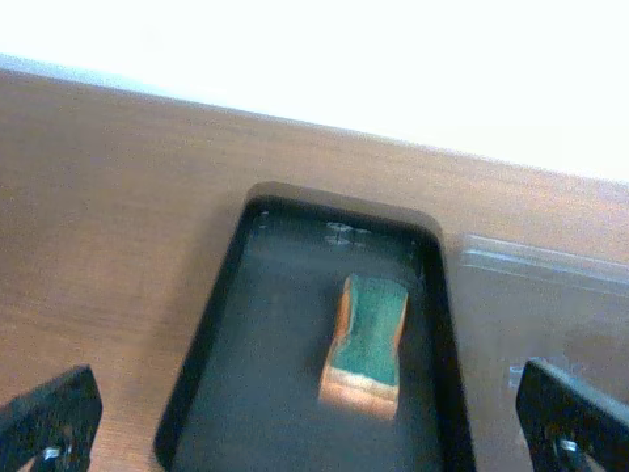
[INFO] the black tray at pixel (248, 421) approach depth from the gripper tips: 0.130 metres.
[INFO] the black tray left or right of hand: Left.
